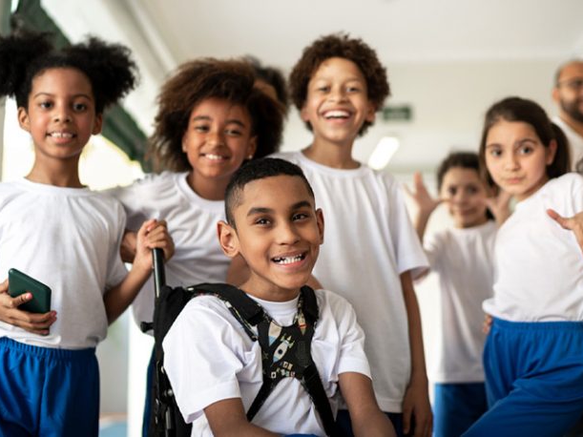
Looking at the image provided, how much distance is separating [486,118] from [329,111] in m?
0.65

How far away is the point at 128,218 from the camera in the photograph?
89.1 inches

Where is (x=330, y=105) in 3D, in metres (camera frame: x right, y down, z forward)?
(0.12, -0.36, 2.27)

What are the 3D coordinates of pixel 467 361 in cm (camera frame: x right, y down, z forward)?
(77, 63, 310)

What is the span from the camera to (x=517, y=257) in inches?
89.4

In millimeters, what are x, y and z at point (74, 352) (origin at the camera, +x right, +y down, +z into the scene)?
(-598, 370, 1988)

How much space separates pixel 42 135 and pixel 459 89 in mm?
5024

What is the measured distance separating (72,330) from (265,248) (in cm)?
65

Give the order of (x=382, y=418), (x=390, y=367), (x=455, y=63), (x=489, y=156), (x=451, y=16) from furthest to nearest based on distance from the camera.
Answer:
(x=455, y=63)
(x=451, y=16)
(x=489, y=156)
(x=390, y=367)
(x=382, y=418)

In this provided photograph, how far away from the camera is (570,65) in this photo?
3.85 metres

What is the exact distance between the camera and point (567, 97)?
12.1ft

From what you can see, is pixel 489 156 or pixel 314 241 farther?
pixel 489 156

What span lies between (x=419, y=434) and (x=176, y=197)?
1041 mm

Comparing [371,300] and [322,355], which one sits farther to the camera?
[371,300]

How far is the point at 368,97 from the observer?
2411mm

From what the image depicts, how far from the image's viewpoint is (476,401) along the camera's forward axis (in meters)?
3.08

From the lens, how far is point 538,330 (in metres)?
2.15

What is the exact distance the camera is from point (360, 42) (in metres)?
2.42

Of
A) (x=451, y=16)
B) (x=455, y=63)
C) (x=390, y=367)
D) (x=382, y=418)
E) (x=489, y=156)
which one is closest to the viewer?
(x=382, y=418)

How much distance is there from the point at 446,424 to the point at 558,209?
4.16 ft

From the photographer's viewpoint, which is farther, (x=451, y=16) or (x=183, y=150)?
(x=451, y=16)

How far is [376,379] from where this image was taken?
2.05 metres

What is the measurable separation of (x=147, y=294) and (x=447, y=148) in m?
5.55
